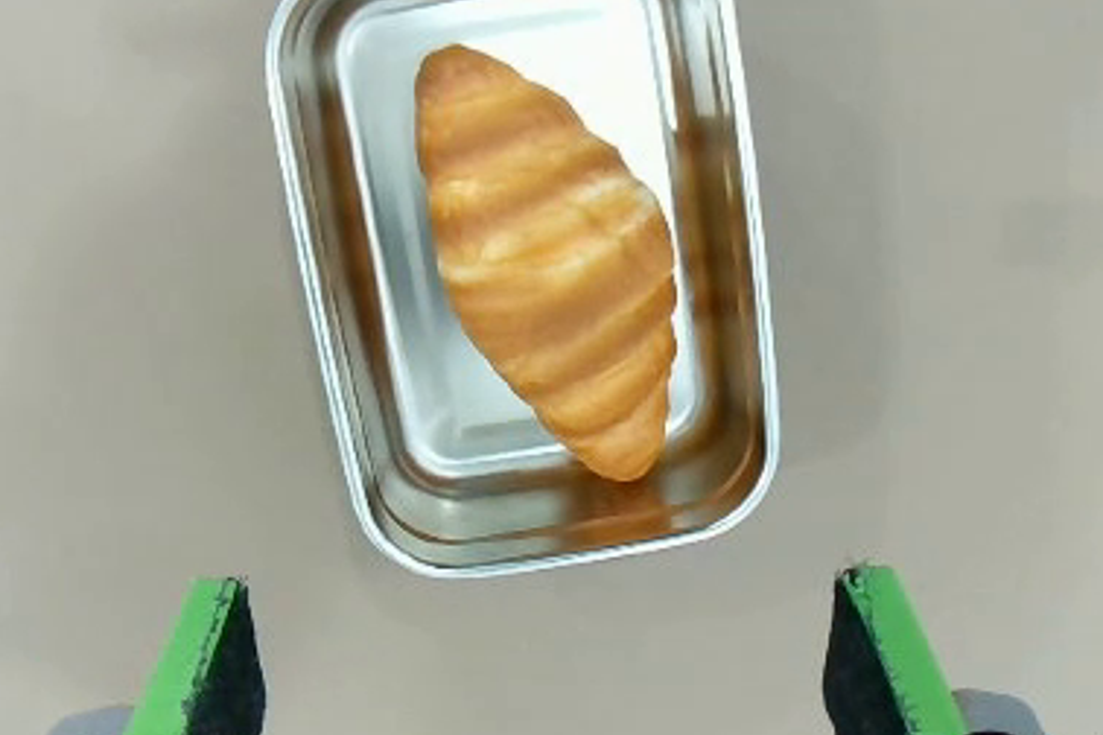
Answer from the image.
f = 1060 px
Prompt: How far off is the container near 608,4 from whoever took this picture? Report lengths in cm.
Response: 32.0 cm

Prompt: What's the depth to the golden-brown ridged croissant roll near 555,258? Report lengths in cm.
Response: 29.6 cm

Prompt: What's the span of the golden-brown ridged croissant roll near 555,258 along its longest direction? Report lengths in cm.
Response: 11.7 cm

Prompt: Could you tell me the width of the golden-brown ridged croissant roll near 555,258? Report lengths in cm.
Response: 6.5 cm

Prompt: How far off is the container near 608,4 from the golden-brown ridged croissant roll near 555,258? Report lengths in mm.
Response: 86 mm

